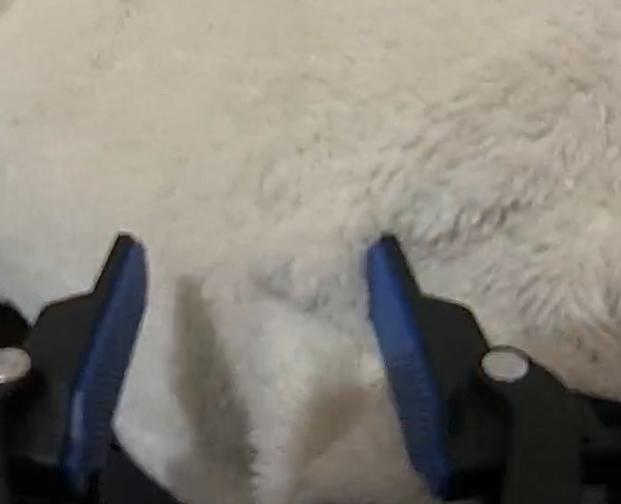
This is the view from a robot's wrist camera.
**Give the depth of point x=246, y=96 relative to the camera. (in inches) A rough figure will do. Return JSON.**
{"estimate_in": 6}

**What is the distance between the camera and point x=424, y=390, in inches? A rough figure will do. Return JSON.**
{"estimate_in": 3}

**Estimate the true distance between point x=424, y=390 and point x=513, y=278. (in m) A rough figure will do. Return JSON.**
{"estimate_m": 0.04}

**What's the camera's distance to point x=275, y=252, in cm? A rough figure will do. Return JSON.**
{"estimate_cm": 13}

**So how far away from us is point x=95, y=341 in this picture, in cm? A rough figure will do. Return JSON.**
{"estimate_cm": 9}

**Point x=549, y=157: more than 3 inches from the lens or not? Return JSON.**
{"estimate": true}

